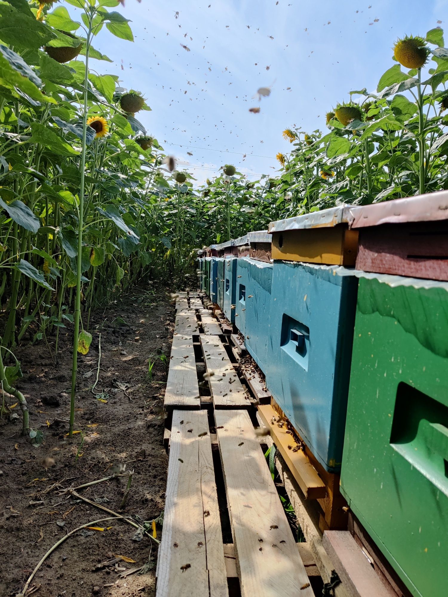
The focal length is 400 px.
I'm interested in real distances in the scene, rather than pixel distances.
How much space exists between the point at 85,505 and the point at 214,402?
0.82 m

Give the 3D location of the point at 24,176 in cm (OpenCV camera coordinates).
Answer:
(-112, -68, 224)

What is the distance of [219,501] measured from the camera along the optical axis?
1.52 meters

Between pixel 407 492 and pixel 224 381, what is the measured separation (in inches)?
68.6

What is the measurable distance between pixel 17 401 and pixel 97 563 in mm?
1247

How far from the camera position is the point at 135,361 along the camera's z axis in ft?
10.5

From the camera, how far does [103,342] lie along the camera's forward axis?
139 inches

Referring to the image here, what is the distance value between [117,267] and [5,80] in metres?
3.24

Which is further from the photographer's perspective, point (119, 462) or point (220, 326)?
point (220, 326)

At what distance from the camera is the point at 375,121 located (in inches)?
86.1

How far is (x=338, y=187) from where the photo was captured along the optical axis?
301 centimetres

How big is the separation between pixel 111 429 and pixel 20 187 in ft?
4.58

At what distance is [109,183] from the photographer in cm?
272

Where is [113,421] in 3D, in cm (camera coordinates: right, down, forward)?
(-59, 65, 213)

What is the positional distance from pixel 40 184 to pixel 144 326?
7.40 ft

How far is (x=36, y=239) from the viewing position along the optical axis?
2.59 meters

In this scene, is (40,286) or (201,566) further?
(40,286)

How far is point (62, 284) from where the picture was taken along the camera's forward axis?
271cm

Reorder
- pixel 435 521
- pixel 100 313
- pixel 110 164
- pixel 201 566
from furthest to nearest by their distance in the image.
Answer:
pixel 100 313, pixel 110 164, pixel 201 566, pixel 435 521

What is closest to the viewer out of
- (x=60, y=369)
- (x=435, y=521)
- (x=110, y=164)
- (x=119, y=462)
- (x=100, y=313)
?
(x=435, y=521)

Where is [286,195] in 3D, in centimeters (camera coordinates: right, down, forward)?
(87, -143, 557)

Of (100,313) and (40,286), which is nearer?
(40,286)

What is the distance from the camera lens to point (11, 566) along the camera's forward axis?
3.85 feet
